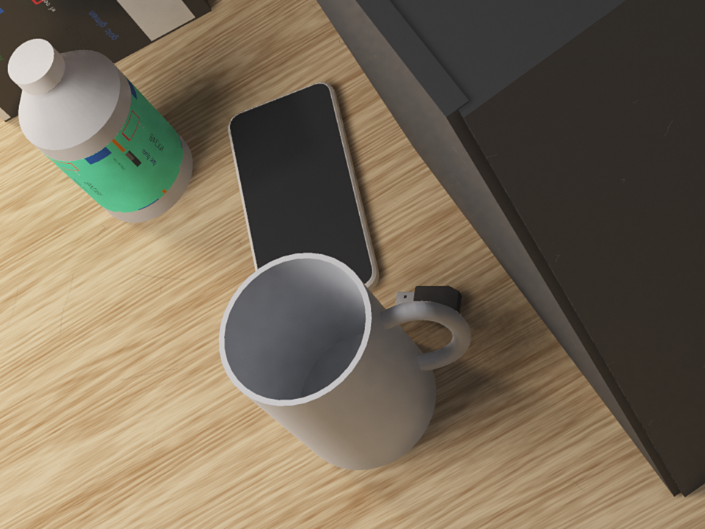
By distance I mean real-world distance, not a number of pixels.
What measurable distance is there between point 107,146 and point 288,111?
12.5cm

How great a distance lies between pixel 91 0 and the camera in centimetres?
101.7

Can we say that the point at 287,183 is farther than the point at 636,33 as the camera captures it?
Yes

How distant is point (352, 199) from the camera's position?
37.55 inches

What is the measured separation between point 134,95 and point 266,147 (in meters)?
0.092

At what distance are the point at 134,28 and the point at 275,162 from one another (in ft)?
0.496

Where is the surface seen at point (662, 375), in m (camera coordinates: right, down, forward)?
(0.135, 0.049, 0.685)

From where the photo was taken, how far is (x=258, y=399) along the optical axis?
800 mm

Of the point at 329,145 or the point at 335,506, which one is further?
the point at 329,145

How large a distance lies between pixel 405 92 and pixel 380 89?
0.219 metres

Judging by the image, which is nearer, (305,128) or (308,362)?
(308,362)

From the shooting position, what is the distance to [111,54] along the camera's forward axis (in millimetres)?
1066

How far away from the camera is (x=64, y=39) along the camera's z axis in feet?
3.407

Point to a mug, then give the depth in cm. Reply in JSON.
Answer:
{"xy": [316, 341], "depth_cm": 90.9}

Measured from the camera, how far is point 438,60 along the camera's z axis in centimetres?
47.9

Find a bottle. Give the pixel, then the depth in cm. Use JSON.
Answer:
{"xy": [100, 130], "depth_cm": 92.3}

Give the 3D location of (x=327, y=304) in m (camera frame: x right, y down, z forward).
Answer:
(-0.014, 0.022, 0.879)

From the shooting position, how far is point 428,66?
47.9 cm

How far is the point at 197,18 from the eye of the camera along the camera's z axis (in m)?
1.064
